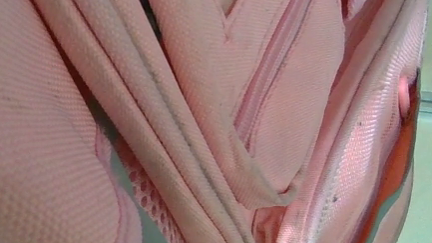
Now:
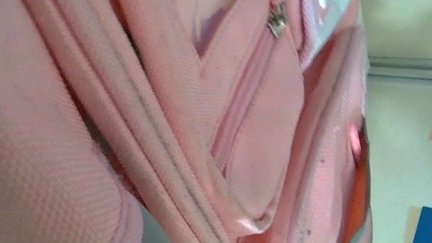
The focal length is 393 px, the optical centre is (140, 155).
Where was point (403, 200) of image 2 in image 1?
[416, 236]
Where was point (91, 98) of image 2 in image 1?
moved
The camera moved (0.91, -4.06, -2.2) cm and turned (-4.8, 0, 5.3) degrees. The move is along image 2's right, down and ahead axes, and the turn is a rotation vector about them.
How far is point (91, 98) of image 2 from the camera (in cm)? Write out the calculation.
Match in image 1: it moved, so can't triangulate
Estimated depth ~ 7.8 cm
